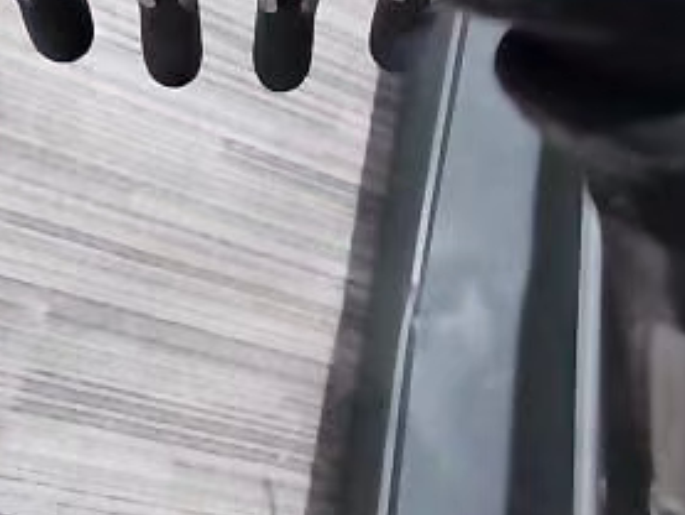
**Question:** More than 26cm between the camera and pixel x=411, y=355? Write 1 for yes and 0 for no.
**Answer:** 1

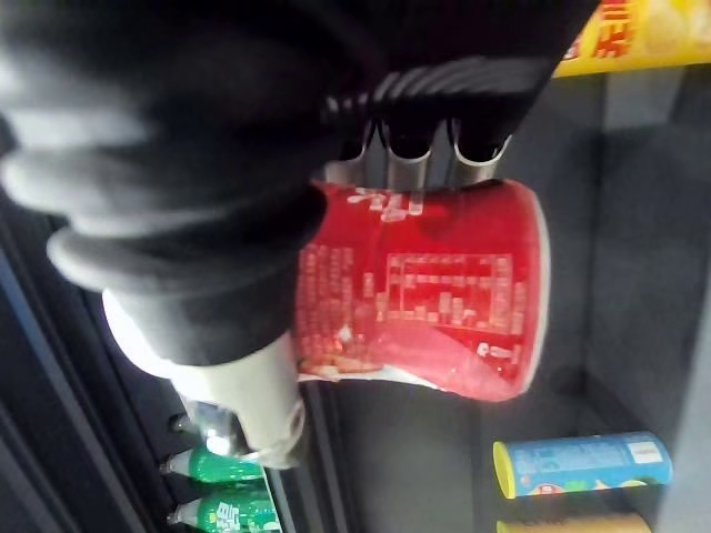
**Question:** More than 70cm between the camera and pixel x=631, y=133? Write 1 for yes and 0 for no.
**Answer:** 0

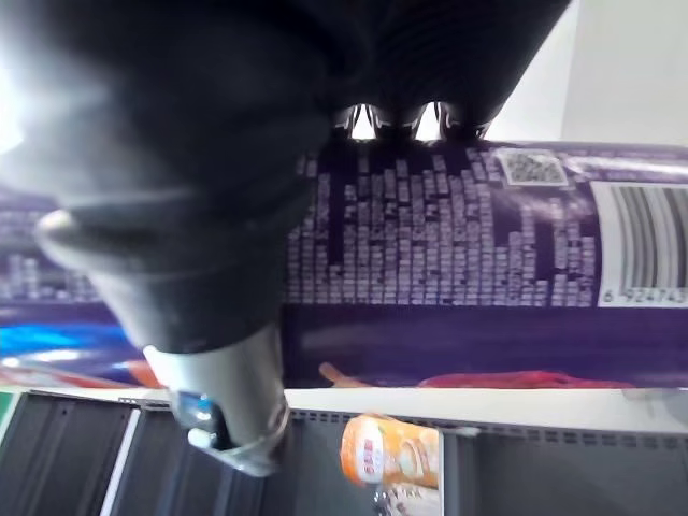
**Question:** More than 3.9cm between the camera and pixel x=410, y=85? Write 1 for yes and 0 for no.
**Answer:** 1

